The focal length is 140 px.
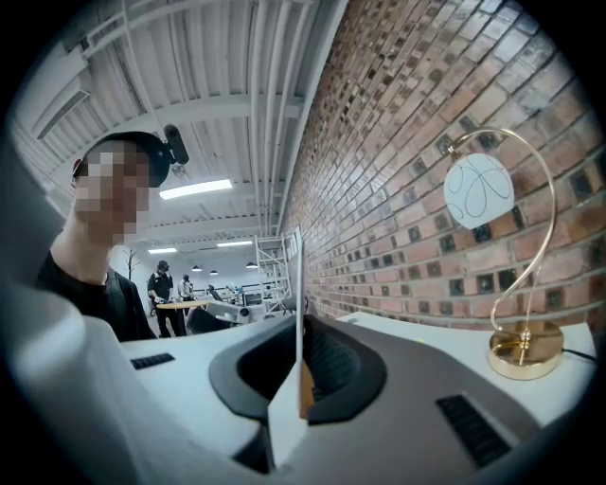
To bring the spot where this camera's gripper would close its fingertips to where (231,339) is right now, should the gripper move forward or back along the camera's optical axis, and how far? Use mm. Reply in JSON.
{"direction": "back", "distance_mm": 43}

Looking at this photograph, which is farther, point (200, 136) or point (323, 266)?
point (200, 136)

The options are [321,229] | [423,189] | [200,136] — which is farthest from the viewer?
[200,136]

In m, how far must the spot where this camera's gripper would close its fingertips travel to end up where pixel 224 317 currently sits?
0.19

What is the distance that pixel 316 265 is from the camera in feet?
4.38

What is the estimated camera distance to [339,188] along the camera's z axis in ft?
2.68

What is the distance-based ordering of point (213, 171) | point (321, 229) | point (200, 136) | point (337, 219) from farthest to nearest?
point (213, 171) > point (200, 136) > point (321, 229) > point (337, 219)

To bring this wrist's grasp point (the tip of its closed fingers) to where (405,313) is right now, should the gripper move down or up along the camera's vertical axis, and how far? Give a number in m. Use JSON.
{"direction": "down", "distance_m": 0.215}

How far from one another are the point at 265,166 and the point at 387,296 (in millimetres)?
2087

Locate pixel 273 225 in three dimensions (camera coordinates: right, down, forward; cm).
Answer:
(-90.8, -47.0, 440.4)

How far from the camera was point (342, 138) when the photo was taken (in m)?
0.70

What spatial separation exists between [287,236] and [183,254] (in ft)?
14.46

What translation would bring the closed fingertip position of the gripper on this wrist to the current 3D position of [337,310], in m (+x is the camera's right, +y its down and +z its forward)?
(0.268, 0.458, 0.868)

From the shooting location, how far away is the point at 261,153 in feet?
5.97

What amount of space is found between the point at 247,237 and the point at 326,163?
426.7 cm

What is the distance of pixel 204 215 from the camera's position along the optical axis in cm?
365.6

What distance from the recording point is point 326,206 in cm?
102.1

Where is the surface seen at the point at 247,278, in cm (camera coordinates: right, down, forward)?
(-186.1, 130.2, 461.4)

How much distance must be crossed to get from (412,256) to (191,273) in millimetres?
5983

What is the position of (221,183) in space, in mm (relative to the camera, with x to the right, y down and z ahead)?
(-1190, -847, 1850)

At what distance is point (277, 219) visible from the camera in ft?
13.95

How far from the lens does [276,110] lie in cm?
117.5

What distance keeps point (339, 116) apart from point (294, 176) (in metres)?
1.21

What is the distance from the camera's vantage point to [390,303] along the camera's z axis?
50.3 cm

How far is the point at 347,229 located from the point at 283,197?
7.686 ft

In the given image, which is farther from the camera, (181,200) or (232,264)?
(232,264)
